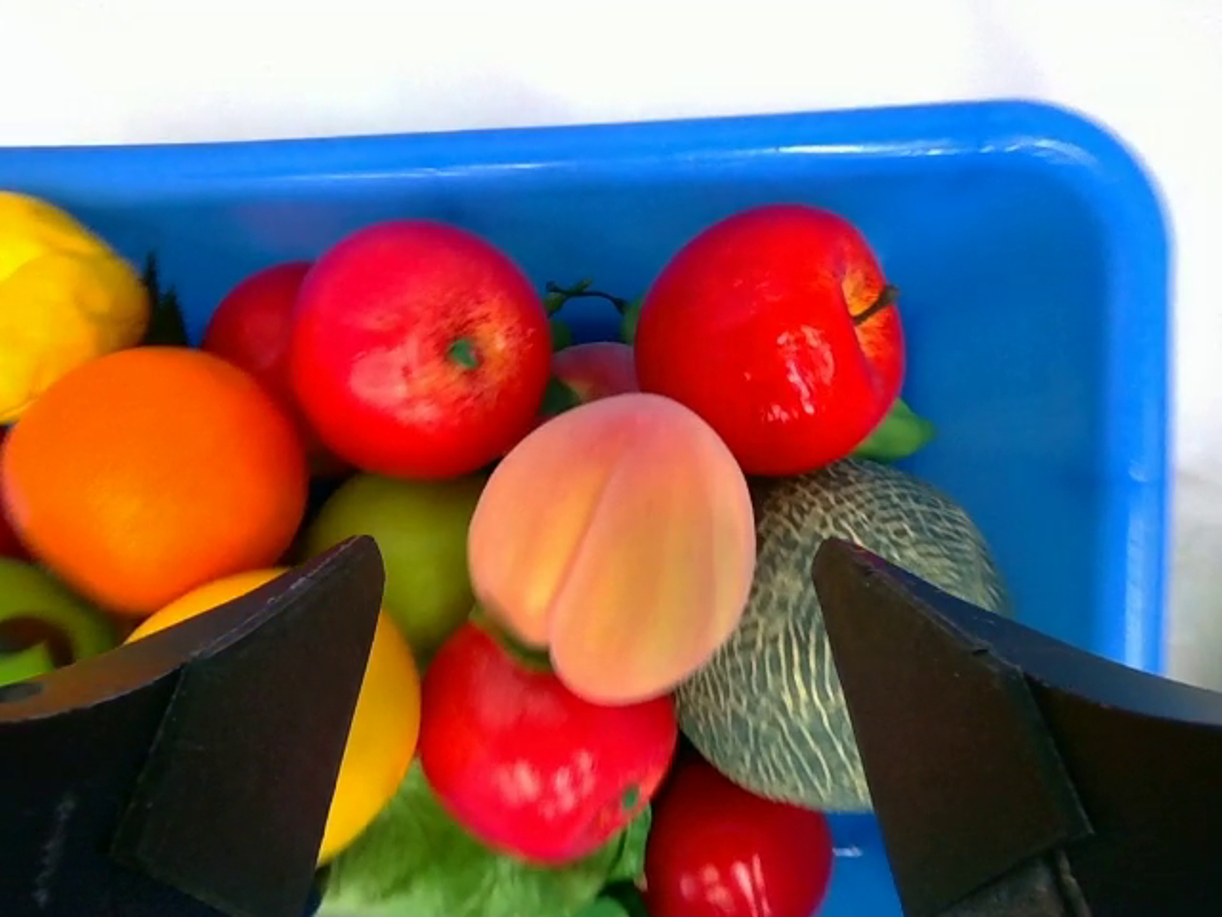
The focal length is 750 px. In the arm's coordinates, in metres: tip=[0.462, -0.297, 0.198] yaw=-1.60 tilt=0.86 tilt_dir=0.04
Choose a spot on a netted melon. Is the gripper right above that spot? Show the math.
Netted melon: at (781, 658)
Spot straight below the gripper: (613, 549)
Gap right in the picture ≈ 0.044 m
Gap up in the picture ≈ -0.035 m
Picture right, in the arm's axes = (cos(yaw), sin(yaw)) = (cos(-1.60), sin(-1.60)) = (-0.029, -1.000)
Picture up, in the arm's axes = (-sin(yaw), cos(yaw)) = (1.000, -0.029)
Move = gap right · picture right + gap up · picture up = 0.044 · (-0.029, -1.000) + (-0.035) · (1.000, -0.029) = (-0.036, -0.043) m
New position = tip + move = (0.462, -0.297) + (-0.036, -0.043) = (0.426, -0.340) m
Distance to move = √((-0.036)² + (-0.043)²) = 0.056 m
Lined up (within 0.02 m)? 0.056 ≥ 0.02, so no
